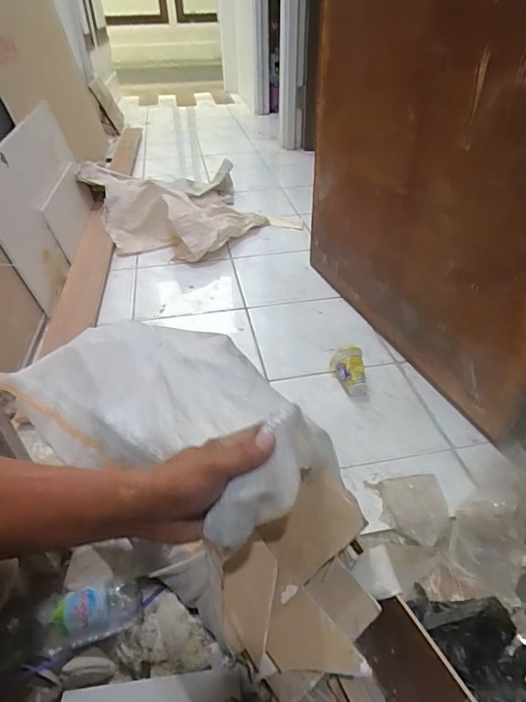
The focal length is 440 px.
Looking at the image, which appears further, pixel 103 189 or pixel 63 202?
pixel 103 189

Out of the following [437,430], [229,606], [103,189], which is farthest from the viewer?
[103,189]

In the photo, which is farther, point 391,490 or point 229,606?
point 391,490

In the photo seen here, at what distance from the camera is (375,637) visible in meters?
0.526

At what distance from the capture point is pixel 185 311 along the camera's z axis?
1.198m

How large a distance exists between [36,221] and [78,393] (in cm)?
74.7

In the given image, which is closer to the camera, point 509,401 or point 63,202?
point 509,401

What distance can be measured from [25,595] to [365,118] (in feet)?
3.351

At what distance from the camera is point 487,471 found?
0.739 metres

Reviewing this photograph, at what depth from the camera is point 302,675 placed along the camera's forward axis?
1.533 feet

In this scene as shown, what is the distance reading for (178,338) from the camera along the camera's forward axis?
71.5 cm

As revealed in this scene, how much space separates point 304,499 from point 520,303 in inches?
18.29

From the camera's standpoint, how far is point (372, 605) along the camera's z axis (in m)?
0.488

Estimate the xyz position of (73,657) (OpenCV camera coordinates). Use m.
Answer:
(-0.240, 0.388, 0.559)

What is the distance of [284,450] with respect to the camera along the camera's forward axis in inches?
15.83

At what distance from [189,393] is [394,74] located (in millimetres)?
777

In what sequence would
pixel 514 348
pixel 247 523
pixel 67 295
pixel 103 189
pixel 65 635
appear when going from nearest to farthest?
pixel 247 523 → pixel 65 635 → pixel 514 348 → pixel 67 295 → pixel 103 189

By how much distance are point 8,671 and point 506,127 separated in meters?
1.010

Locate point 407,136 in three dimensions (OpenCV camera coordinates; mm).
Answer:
(271, -402, 824)

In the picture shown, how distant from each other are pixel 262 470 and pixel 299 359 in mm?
694

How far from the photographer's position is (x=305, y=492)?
0.516 meters

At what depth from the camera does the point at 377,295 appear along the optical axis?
1070mm

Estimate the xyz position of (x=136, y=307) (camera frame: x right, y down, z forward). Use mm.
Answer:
(-362, -124, 1255)
